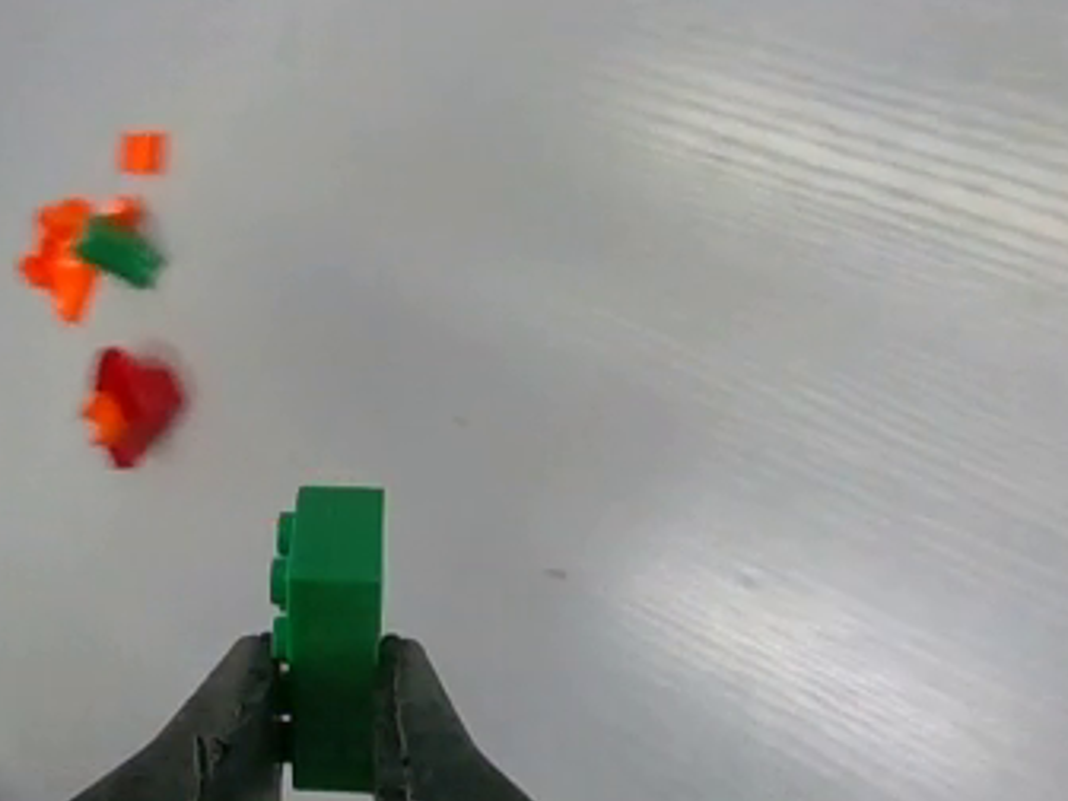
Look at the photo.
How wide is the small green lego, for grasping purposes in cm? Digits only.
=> 1.2
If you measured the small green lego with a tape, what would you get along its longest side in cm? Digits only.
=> 3.4
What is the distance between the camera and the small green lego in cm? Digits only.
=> 13.4
